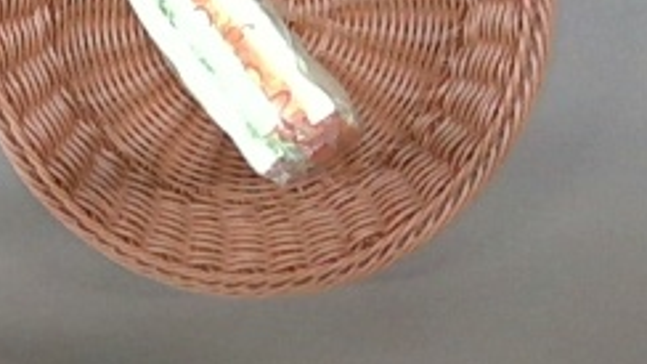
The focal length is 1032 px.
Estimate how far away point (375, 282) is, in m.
0.614
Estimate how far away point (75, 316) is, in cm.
63.3
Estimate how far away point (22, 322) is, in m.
0.636
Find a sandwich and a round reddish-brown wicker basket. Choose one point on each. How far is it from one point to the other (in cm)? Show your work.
Sandwich: pixel (243, 51), depth ≈ 47.4 cm
Round reddish-brown wicker basket: pixel (88, 160), depth ≈ 57.3 cm
Gap in the image plane ≈ 8.9 cm
Depth gap = 57.3 - 47.4 = 9.9 cm
Distance = √(gap in the image plane² + depth gap²) = √(8.9² + 9.9²) = 13.3 cm
